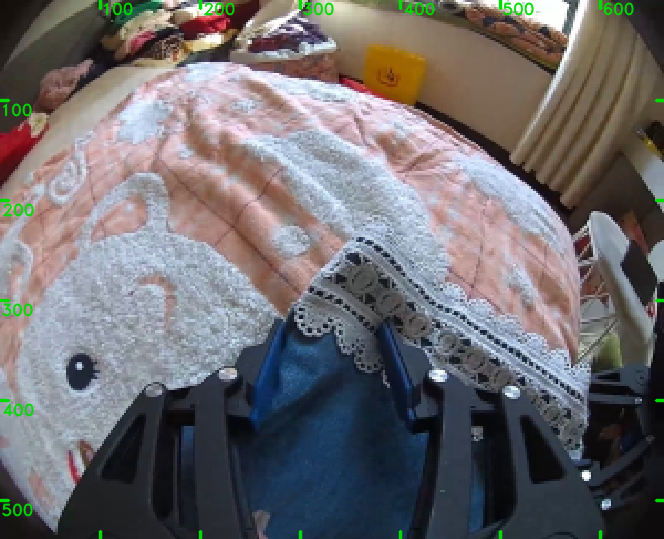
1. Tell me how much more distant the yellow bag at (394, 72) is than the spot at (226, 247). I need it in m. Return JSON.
{"answer_m": 0.845}
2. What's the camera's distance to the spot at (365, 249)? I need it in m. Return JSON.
{"answer_m": 0.111}
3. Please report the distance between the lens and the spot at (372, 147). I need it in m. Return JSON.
{"answer_m": 0.200}
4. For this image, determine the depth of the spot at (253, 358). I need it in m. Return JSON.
{"answer_m": 0.085}
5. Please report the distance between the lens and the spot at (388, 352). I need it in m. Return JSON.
{"answer_m": 0.093}
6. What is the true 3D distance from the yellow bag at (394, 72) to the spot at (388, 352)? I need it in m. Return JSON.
{"answer_m": 1.370}
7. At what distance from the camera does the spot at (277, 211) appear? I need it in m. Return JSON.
{"answer_m": 0.150}
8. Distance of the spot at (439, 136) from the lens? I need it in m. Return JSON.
{"answer_m": 0.238}
